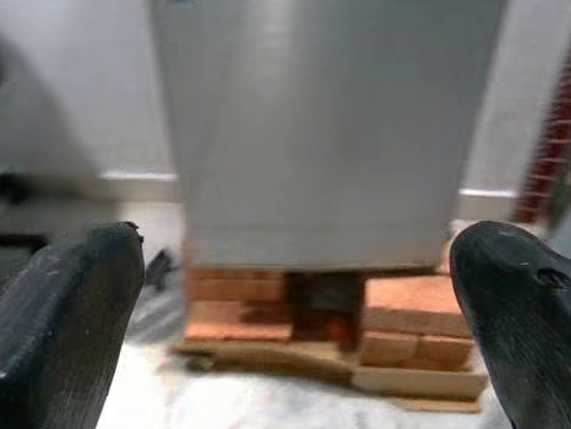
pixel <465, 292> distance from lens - 10 centimetres
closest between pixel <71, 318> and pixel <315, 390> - pixel <71, 318>
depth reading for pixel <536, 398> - 8 centimetres
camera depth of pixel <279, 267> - 88 centimetres
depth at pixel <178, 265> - 119 centimetres
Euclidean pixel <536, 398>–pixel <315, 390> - 90 centimetres
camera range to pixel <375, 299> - 86 centimetres
